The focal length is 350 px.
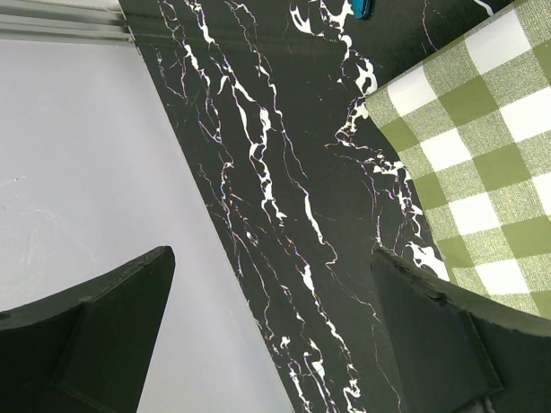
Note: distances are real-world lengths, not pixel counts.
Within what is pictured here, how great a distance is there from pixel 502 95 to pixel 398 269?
0.483 feet

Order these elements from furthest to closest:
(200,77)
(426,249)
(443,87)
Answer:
(200,77) > (426,249) > (443,87)

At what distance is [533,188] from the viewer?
8.20 inches

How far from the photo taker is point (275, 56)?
0.999 feet

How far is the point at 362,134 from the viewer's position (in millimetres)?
274

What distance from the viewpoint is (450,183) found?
0.775 feet

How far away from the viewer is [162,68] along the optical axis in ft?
1.345

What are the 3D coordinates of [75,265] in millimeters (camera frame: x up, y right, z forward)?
(-64, -216, 376)

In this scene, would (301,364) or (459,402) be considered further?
(301,364)

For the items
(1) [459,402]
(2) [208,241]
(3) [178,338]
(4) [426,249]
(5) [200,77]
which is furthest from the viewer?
(2) [208,241]

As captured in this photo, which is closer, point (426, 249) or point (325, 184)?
point (426, 249)

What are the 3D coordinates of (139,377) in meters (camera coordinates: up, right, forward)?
(-0.055, -0.044, 0.112)

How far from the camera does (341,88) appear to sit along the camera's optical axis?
27.4 cm

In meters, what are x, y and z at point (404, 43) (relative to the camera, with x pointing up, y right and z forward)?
(0.111, 0.087, 0.236)

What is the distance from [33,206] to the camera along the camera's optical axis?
0.363 m

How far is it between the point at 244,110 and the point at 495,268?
251mm

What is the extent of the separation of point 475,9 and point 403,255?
17.4 centimetres

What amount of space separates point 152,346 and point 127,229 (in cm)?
33.0

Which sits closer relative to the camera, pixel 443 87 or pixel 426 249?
pixel 443 87

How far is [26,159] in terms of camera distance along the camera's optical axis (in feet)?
1.215

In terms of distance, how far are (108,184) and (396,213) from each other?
33.4 cm

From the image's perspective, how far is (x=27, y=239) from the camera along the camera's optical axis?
0.352 meters

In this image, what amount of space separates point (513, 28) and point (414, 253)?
0.526 feet
